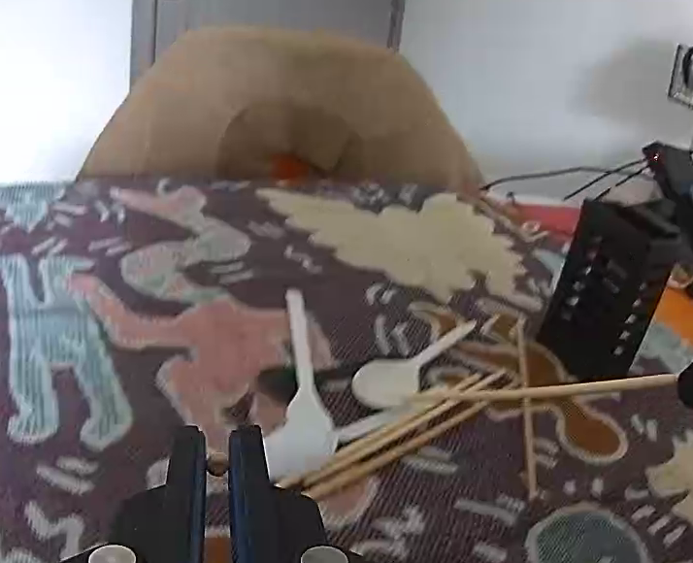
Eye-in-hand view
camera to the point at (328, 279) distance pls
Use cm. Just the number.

50

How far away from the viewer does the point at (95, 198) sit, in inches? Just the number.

23

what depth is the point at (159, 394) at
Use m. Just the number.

0.34

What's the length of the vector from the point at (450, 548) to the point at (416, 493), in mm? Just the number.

41

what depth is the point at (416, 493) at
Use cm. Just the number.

31

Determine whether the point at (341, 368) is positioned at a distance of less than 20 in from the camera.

Yes

